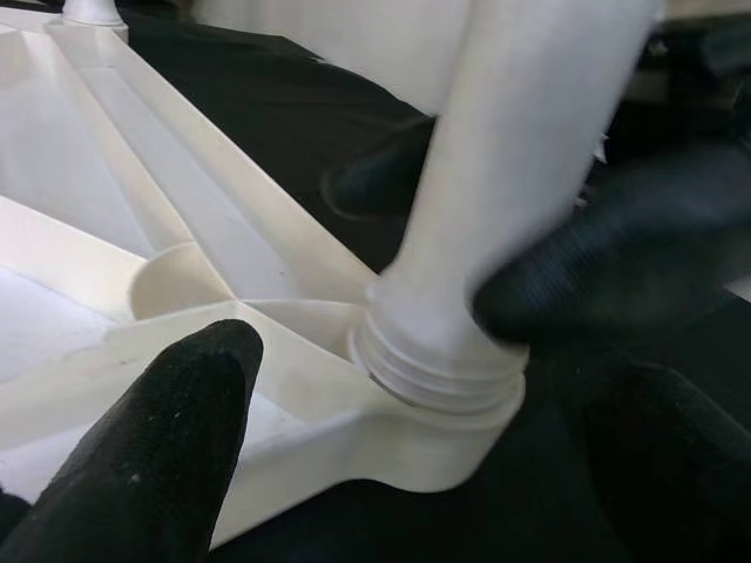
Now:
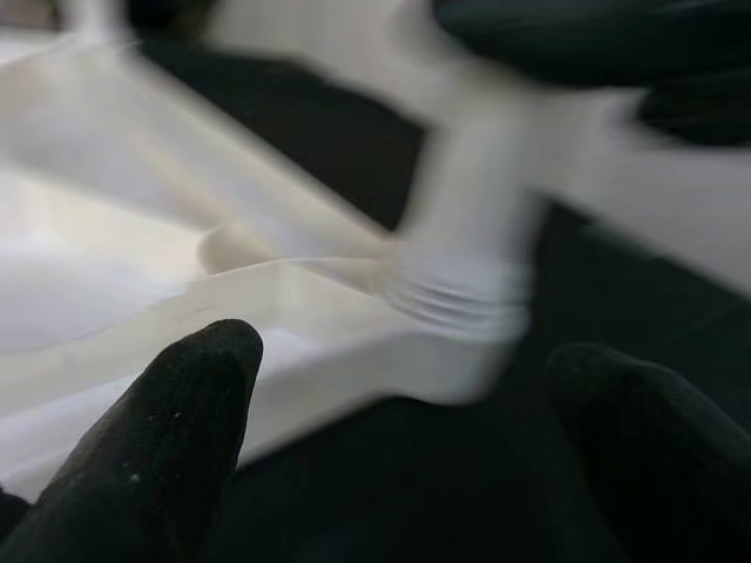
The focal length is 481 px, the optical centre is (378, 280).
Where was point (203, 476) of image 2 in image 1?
on the gripper
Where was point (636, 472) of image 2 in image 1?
on the gripper
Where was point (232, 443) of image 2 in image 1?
on the gripper
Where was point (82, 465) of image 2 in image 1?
on the gripper
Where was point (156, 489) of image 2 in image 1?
on the gripper
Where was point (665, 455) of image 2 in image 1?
on the gripper
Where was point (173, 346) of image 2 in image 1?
on the gripper
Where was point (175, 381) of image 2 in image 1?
on the gripper
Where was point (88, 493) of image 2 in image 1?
on the gripper
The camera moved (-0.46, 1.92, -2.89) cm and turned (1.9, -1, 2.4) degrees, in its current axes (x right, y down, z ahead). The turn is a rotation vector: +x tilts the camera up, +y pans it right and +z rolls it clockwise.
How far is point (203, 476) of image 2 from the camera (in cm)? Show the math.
Same point in image 1: it moves with the camera, so can't triangulate
Estimated depth ≈ 6.8 cm
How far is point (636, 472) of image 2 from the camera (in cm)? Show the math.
Same point in image 1: it moves with the camera, so can't triangulate
Estimated depth ≈ 7.4 cm
